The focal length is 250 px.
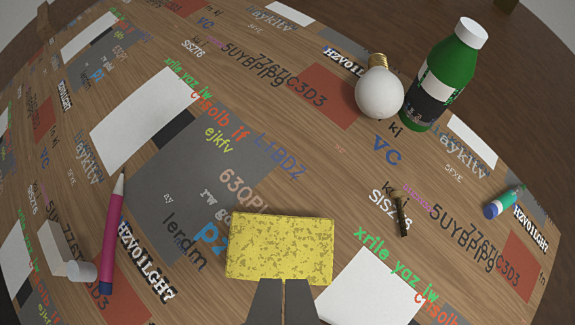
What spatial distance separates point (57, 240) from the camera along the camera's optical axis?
19.9 cm

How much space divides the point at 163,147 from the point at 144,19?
12.48 inches

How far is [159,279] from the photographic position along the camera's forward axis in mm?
209

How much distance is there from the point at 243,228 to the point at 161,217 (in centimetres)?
10.0

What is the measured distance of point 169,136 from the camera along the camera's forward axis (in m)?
0.274

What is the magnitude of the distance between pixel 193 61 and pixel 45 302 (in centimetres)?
40.3

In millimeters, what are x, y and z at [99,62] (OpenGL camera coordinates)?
(-339, 180, -337)

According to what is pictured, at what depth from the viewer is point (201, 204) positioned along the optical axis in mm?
242

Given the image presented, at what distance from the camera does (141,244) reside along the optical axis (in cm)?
22.3

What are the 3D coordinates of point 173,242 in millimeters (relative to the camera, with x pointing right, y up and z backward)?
(-115, -81, -225)

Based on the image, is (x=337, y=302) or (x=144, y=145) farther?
(x=144, y=145)

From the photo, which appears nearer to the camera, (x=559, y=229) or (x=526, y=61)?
(x=559, y=229)

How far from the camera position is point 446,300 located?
0.199m

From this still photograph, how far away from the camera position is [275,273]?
0.622ft

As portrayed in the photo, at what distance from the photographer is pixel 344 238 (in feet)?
0.753

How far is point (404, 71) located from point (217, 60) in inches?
44.62

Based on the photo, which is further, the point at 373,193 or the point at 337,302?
the point at 373,193
